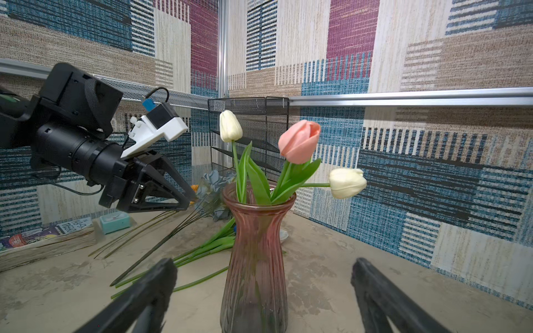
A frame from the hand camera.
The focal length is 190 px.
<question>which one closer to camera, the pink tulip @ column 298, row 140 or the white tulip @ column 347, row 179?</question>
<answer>the pink tulip</answer>
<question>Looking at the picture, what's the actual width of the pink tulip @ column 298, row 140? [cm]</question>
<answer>about 3 cm</answer>
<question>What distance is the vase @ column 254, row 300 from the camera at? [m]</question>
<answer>about 0.25 m</answer>
